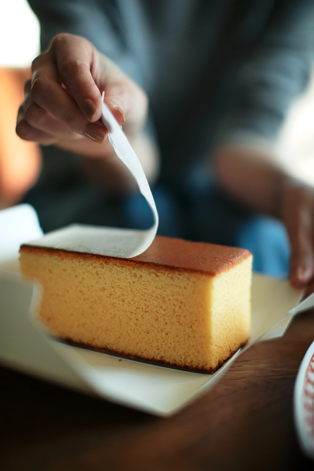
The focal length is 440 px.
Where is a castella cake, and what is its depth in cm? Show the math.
Location: (149, 301)
Endpoints: (22, 273), (249, 311)
Apparent size = √((249 - 22)² + (311 - 273)²) = 230 px
Physical size ≈ 14.3 cm
Distance = focal length · physical size / apparent size = 440 · 14.3 / 230 = 27.4 cm
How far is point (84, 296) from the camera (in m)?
0.292
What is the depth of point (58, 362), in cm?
19.9
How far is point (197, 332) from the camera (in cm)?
26.1
